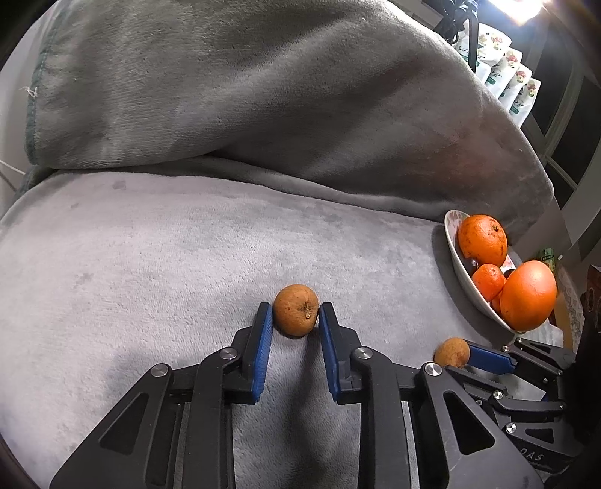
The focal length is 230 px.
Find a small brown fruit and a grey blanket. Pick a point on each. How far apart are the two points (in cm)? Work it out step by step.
Small brown fruit: at (295, 309), depth ≈ 11.3 cm
Grey blanket: at (150, 263), depth ≈ 11.9 cm
Offset across the image ≈ 9.0 cm
Depth offset = 11.9 − 11.3 = 0.6 cm
Straight-line distance = √(offset across the image² + depth offset²) = √(9.0² + 0.6²) = 9.0 cm
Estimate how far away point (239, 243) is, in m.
0.150
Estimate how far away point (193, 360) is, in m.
0.096
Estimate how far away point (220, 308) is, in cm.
11.8
